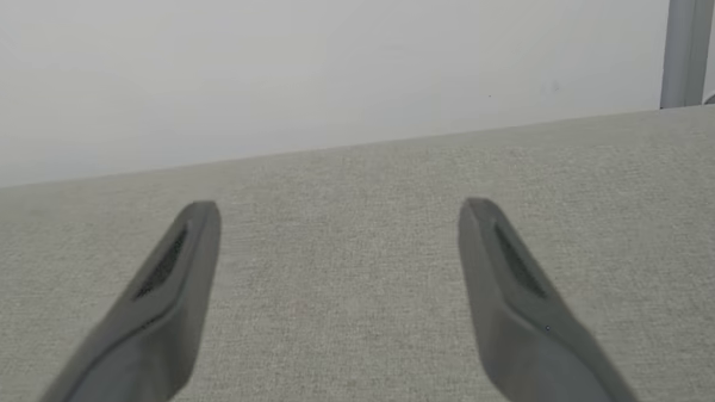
**What's the range from the camera to the surface at (447, 146), in centimeters?**
42.6 centimeters

**Estimate, in the real 3D scene, the distance from the surface at (597, 273) to the surface at (215, 43). Use centimeters.**
40.7 centimeters

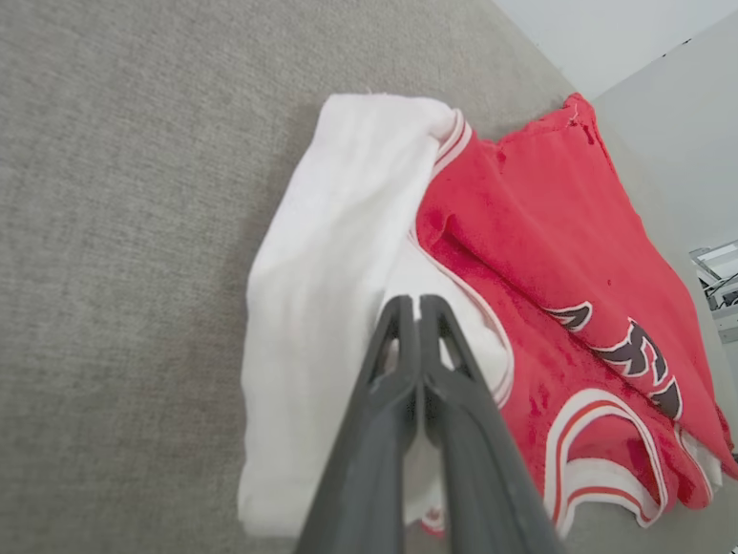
**What's the range from the camera to the surface at (97, 448), in centimeters?**
11.7 centimeters

**Estimate, in the real 3D scene, the distance from the surface at (645, 300) to the surface at (579, 441). Use centimeters.**
13.8 centimeters

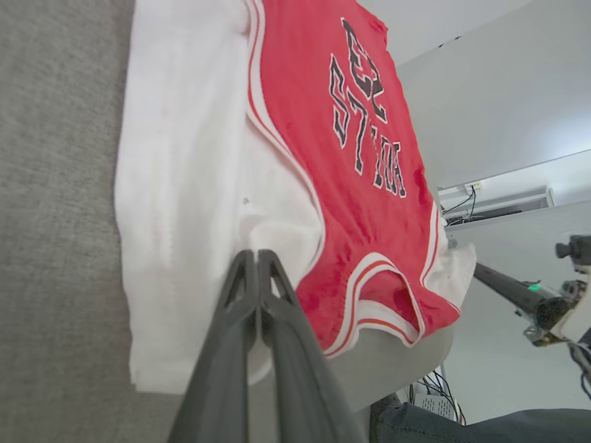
**What's the range from the camera to the surface at (359, 63), in centimeters?**
26.8 centimeters

**Estimate, in the real 3D scene, the distance from the surface at (494, 394) to the surface at (357, 83). Use centimeters.**
153.9 centimeters

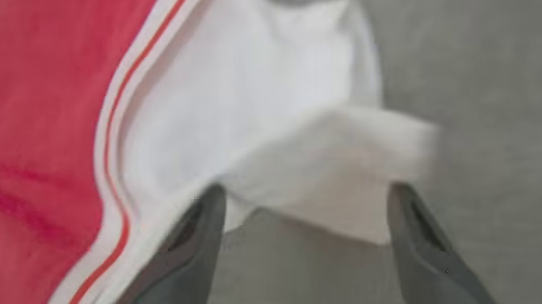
**What's the range from the camera to the surface at (69, 230), in centimeters?**
15.8 centimeters

**Estimate, in the real 3D scene, the distance from the surface at (81, 269) to the surface at (65, 194). Use centimeters.**
2.9 centimeters

